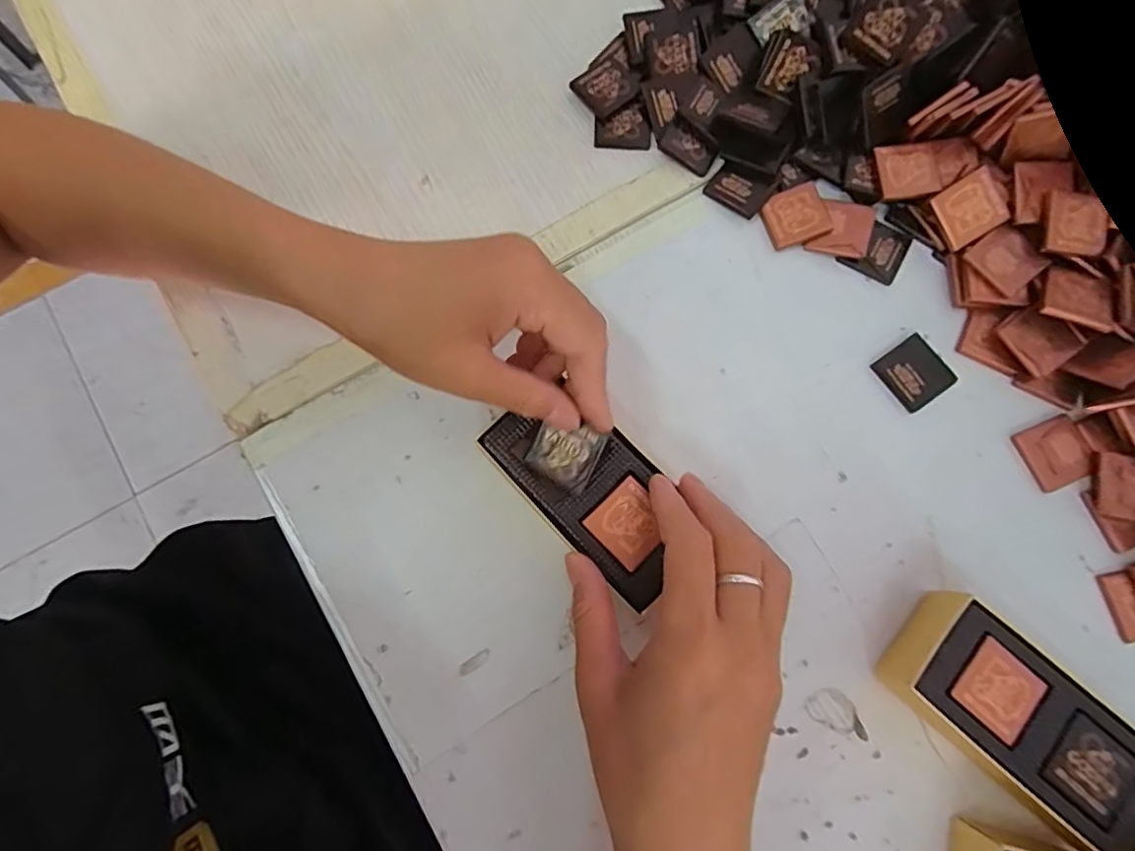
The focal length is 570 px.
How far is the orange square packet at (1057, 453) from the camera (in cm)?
30.7
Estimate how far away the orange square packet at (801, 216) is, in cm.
33.1
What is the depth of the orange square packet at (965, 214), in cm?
31.8
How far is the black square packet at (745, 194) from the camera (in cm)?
33.4
